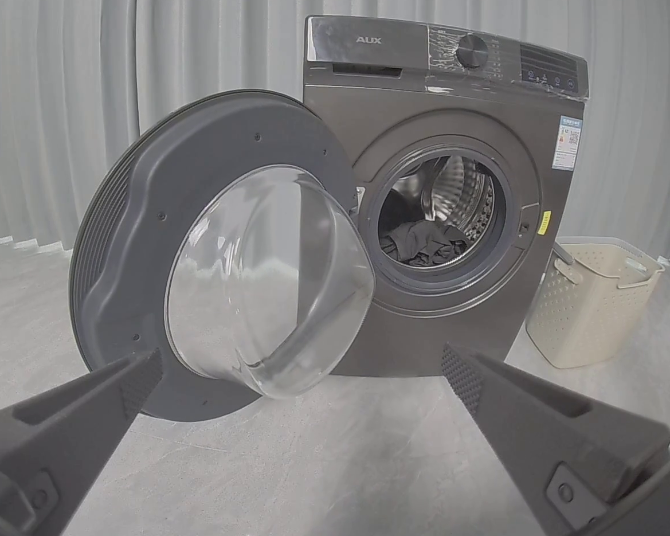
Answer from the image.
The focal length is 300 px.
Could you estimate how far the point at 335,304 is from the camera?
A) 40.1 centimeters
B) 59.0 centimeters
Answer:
A
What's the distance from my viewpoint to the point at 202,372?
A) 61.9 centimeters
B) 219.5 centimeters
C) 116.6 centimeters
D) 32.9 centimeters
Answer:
D
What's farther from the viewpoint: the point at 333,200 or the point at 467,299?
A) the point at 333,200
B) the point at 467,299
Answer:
B
